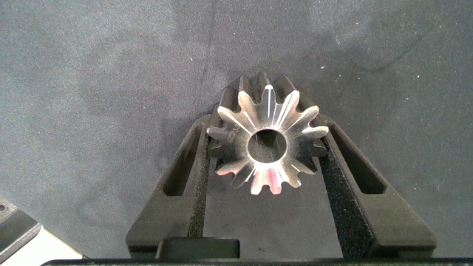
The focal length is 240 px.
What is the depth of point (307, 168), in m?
0.101
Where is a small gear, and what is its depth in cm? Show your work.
Position in the image: (267, 143)
Edges: (222, 97), (300, 171)
Span in pixels = √((300 - 222)² + (171 - 97)²) = 108 px
Real span ≈ 4.5 cm
Distance = focal length · real span / span in pixels = 240 · 4.5 / 108 = 10.0 cm
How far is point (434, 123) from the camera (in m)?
0.120
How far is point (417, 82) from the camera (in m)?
0.111
